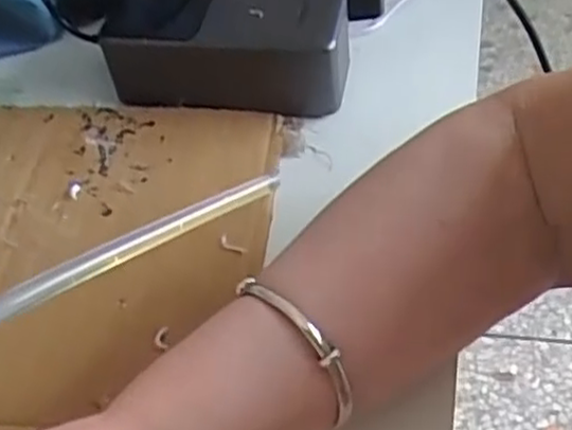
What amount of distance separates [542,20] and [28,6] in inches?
58.86

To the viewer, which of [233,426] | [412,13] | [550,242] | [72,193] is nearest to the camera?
[233,426]

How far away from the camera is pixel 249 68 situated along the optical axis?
1.364 ft

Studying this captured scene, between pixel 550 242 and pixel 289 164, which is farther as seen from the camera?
pixel 289 164

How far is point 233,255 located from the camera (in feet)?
1.23

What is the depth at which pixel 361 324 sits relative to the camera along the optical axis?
26.2cm

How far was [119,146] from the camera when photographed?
1.384 feet

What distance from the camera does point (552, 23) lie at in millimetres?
1731

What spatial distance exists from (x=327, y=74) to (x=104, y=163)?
0.13 meters

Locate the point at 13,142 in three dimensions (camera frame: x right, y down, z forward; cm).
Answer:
(-15.2, -4.0, 43.5)

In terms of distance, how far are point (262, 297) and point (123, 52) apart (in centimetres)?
21.5

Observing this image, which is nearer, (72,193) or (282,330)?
(282,330)

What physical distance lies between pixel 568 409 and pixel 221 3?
0.93 meters

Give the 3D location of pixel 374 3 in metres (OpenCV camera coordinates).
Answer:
(0.056, -0.135, 0.487)

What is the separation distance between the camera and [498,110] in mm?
294

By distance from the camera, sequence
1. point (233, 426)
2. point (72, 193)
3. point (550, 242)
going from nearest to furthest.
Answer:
1. point (233, 426)
2. point (550, 242)
3. point (72, 193)

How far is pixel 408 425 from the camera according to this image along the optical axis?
0.29 metres

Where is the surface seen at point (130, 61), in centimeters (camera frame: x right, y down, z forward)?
(-8.7, -8.6, 43.3)

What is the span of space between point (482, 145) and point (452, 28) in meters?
0.27

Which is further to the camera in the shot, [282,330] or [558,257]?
[558,257]

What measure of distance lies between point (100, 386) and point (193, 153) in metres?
0.14

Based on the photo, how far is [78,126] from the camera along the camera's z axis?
1.445 feet

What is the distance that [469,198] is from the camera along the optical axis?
0.896 feet
